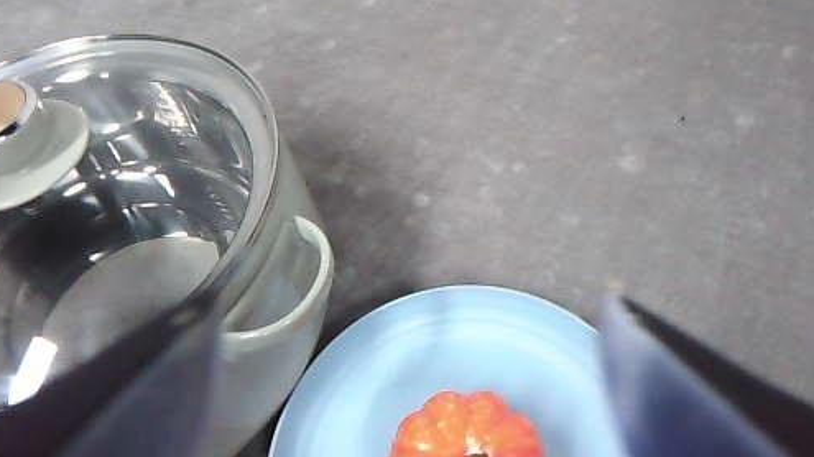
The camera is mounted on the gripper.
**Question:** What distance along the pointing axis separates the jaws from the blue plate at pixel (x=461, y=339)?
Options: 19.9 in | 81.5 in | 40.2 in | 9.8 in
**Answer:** 9.8 in

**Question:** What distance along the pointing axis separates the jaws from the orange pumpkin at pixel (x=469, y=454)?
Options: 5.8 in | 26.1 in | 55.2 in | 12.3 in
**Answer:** 5.8 in

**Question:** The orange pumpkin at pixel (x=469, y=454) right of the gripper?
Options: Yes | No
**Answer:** Yes

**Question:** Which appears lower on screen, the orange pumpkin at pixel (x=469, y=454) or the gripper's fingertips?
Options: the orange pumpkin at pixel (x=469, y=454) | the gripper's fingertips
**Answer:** the orange pumpkin at pixel (x=469, y=454)

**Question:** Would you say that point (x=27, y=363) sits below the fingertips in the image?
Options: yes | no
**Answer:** yes

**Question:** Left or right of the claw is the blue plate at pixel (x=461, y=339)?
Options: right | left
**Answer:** right

